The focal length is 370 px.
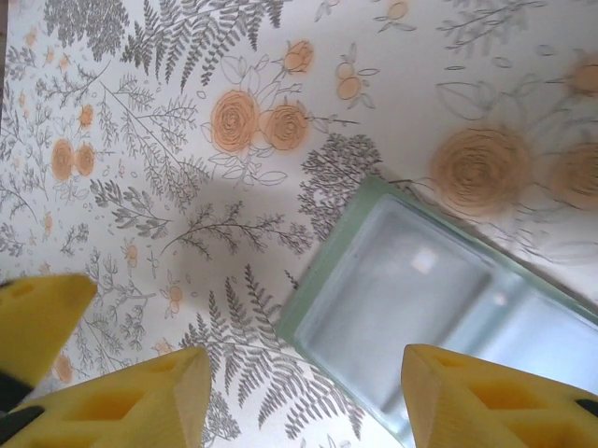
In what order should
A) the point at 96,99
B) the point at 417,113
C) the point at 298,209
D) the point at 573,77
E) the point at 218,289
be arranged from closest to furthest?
the point at 573,77 → the point at 417,113 → the point at 298,209 → the point at 218,289 → the point at 96,99

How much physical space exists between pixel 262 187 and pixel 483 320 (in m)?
0.138

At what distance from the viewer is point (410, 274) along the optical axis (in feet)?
0.580

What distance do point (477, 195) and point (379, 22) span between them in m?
0.099

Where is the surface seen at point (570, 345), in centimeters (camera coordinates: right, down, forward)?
(10.6, 4.8, 14.2)

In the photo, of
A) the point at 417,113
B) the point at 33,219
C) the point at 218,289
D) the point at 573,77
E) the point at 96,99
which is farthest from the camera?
the point at 33,219

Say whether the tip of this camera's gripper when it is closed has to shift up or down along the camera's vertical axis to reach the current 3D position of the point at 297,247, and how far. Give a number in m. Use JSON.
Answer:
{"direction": "up", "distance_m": 0.022}

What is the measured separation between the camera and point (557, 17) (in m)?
0.145

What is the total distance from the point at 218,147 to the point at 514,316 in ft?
0.629

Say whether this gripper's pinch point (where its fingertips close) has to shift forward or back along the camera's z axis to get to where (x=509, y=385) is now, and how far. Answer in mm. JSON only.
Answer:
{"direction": "back", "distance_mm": 23}

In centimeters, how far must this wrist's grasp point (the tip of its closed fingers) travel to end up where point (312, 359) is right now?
12.0

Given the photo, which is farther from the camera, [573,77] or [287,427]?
[287,427]

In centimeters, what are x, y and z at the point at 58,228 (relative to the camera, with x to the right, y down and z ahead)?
(-23.6, 0.4, 35.1)

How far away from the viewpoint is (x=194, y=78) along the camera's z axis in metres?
0.251

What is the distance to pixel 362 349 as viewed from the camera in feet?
0.614

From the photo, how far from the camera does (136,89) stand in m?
0.284

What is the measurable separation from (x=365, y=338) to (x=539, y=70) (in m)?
0.143

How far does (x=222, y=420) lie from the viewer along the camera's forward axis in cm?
24.3

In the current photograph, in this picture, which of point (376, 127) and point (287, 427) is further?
point (287, 427)

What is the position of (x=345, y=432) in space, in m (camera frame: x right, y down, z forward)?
(0.024, 0.113, 0.196)

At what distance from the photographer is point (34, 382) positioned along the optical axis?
0.624 ft

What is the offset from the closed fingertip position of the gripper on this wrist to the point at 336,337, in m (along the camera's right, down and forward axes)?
(0.018, 0.025, 0.102)

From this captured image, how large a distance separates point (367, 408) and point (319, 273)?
0.240 ft

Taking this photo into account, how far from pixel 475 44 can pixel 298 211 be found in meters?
0.118

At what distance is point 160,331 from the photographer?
0.901 ft

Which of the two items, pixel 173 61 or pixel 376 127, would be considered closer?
pixel 376 127

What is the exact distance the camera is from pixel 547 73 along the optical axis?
0.147 m
